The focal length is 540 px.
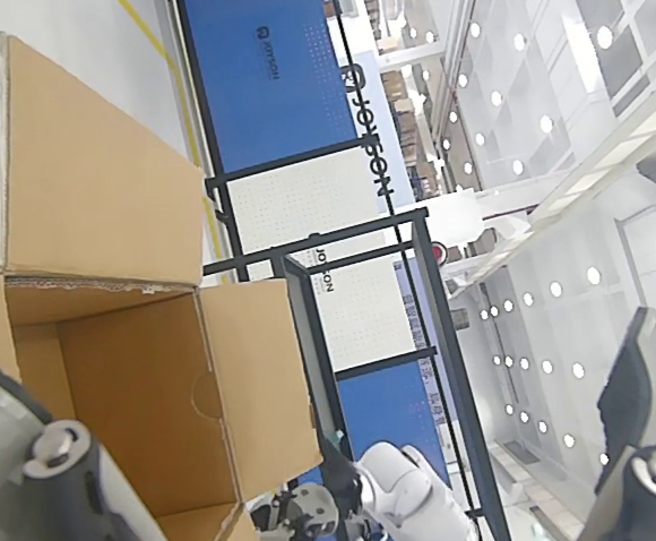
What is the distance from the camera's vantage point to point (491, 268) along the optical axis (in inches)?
254.88

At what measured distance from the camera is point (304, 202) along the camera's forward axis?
137.27 inches

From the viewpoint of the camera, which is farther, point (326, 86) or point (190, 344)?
point (326, 86)

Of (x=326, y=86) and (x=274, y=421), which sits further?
(x=326, y=86)

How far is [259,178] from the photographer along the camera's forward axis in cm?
351.5

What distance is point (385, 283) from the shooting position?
331.7cm

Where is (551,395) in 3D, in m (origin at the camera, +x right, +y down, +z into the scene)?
(2.736, 1.531, 6.397)

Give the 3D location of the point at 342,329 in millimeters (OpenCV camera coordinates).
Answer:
(88, 365, 3333)

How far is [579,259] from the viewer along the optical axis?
6.176m

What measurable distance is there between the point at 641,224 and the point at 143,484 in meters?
6.008

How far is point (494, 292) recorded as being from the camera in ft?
21.270

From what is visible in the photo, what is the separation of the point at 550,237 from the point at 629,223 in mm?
1001

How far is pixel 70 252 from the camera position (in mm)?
319

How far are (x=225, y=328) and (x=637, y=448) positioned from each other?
0.509 meters

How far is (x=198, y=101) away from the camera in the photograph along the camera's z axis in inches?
140.32

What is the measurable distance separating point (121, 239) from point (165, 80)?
3.166 metres

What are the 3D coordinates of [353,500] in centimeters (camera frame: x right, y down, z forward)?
(3.4, 31.5, 72.8)

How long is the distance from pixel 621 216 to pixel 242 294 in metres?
6.005

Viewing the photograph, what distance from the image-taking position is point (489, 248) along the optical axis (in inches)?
251.37
